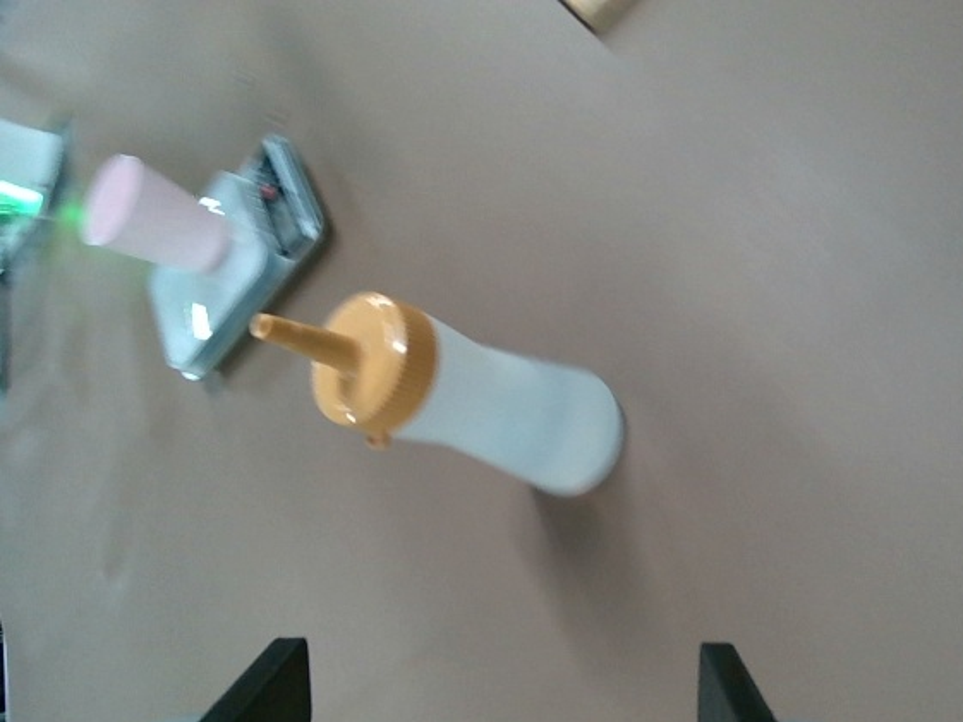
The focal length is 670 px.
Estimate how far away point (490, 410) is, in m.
0.282
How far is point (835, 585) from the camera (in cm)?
29.1
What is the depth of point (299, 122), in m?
0.624
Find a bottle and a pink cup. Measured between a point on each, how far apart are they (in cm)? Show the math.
Bottle: at (399, 376), depth ≈ 23.9 cm
Pink cup: at (139, 215), depth ≈ 50.8 cm
Offset across the image ≈ 29.9 cm
Depth offset = 50.8 - 23.9 = 26.9 cm
Straight-line distance = sqrt(offset across the image^2 + depth offset^2) = sqrt(29.9^2 + 26.9^2) = 40.2 cm
